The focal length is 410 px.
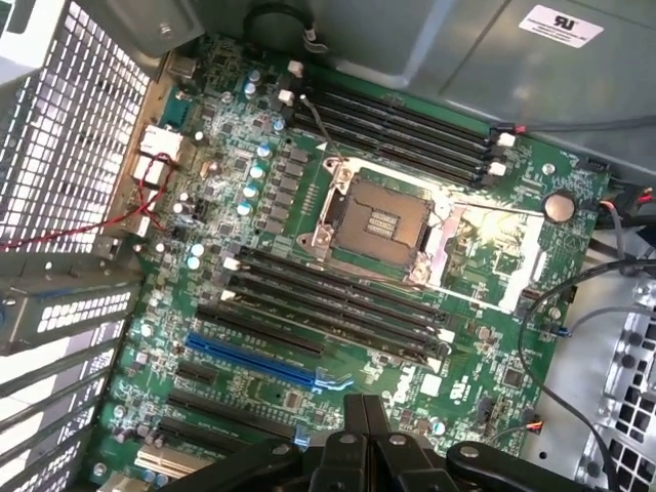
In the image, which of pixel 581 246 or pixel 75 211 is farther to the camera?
pixel 581 246

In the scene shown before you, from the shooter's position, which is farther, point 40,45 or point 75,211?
point 75,211

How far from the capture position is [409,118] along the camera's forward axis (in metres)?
0.278

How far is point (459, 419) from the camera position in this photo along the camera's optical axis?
278 millimetres

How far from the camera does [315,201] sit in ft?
0.918

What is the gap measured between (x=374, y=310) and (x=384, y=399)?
63 mm

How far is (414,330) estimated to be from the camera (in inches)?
10.92

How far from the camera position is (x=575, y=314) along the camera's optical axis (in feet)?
0.964

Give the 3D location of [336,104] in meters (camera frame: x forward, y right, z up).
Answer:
(0.276, 0.007, 0.101)

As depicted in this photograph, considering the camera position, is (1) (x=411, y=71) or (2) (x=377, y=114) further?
(2) (x=377, y=114)

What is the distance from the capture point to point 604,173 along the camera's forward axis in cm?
28.4

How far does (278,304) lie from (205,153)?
0.117 metres

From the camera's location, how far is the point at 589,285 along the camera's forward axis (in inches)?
11.63

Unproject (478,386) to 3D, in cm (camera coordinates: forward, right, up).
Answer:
(27.9, 10.5, -9.5)

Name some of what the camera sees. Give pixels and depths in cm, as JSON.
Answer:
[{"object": "socket", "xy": [378, 226], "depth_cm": 27.9}]

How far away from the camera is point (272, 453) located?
9.8cm

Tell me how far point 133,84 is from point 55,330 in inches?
5.50

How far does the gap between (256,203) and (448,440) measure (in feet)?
0.692
